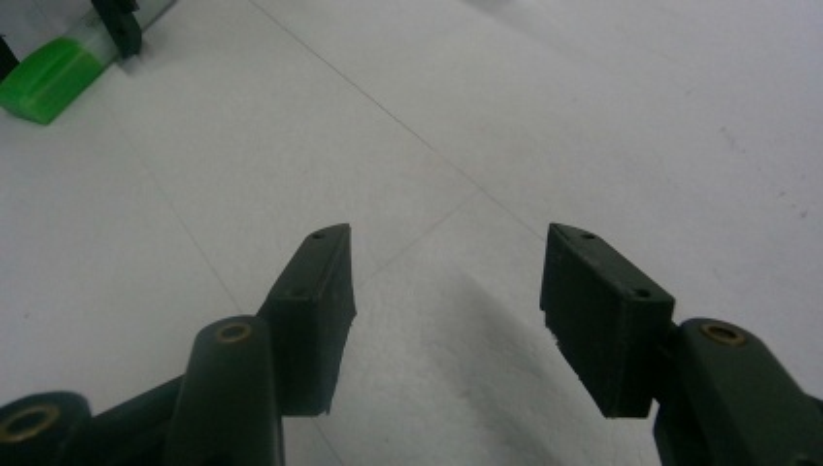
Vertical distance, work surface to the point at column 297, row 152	0.0 inches
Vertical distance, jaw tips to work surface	1.2 inches
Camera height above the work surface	5.2 inches
